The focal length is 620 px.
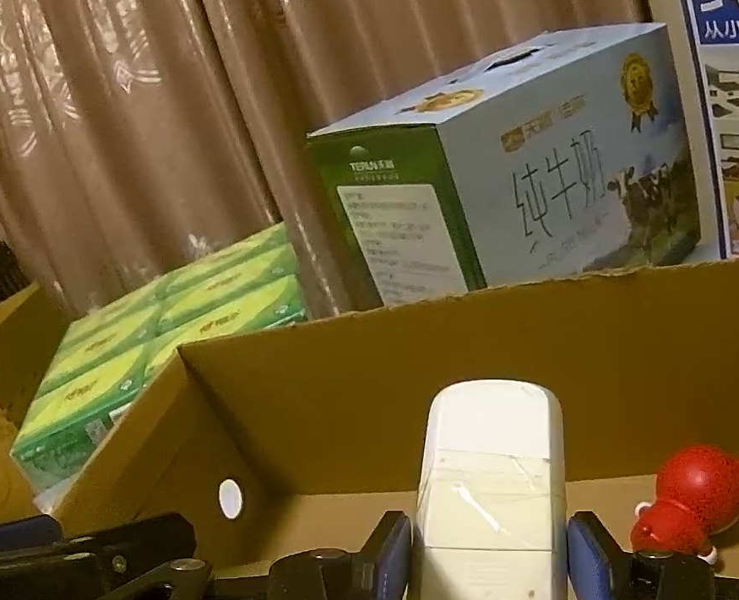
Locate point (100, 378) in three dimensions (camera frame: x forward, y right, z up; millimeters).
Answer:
(473, -217, -56)

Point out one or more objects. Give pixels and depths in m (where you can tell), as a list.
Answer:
- cardboard box (458, 374)
- red figurine (694, 488): 0.247 m
- white remote (491, 509): 0.135 m

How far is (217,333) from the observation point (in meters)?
0.454

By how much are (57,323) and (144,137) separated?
0.518 metres

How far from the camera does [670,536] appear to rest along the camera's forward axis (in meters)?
0.241

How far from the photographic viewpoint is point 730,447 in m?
0.283

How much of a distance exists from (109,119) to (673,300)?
1.518 meters

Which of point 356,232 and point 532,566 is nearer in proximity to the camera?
point 532,566

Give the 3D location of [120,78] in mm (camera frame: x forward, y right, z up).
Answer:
(1390, -618, 539)

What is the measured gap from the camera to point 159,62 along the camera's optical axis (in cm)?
136.4

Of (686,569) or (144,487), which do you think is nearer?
(686,569)

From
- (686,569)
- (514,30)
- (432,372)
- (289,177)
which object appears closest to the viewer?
(686,569)

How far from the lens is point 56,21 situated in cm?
134.5

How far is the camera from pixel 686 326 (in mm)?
255

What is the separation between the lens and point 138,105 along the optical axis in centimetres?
141.2

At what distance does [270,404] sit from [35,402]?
0.264 metres

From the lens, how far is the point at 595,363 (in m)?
0.282

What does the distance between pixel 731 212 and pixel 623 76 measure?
14.3cm
